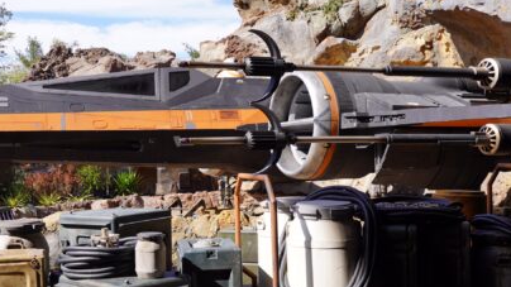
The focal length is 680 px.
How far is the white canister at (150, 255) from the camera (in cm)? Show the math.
Edges: (150, 231), (150, 278)
Physical size ≈ 35.0 cm
Size in pixels = 278 - 231 = 47 px
Distance from the camera = focal length · physical size / size in pixels = 680 · 35.0 / 47 = 506.4 cm
